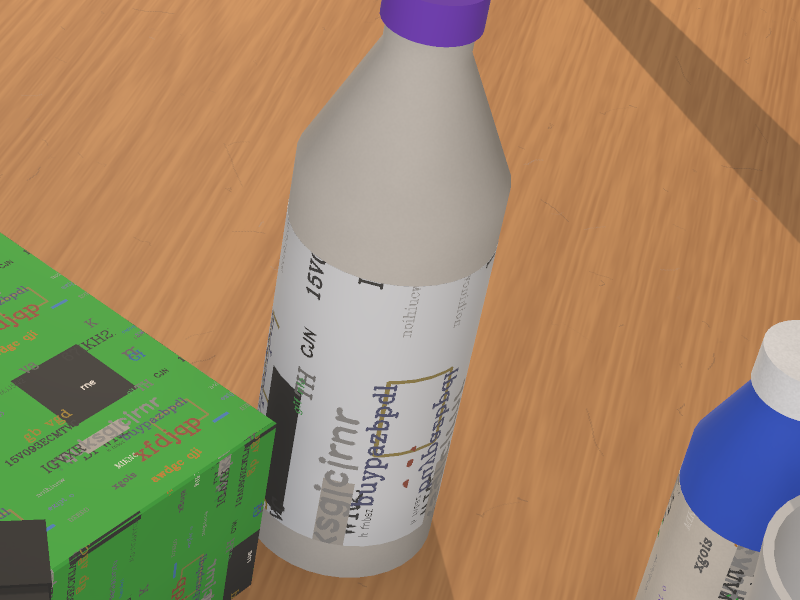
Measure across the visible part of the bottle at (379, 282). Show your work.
Real span ≈ 6.4 cm
Opposite edges: (278, 267), (484, 299)
Span in the image = sqrt((484 - 278)^2 + (299 - 267)^2) = 208 px
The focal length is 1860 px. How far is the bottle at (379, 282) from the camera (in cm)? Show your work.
Distance = focal length * real span / span in the image = 1860 * 6.4 / 208 = 57.2 cm
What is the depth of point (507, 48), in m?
0.909
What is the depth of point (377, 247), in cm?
53.3
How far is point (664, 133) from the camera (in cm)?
87.0
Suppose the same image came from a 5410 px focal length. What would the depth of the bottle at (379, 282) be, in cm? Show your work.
Distance = focal length * real span / span in the image = 5410 * 6.4 / 208 = 166.5 cm
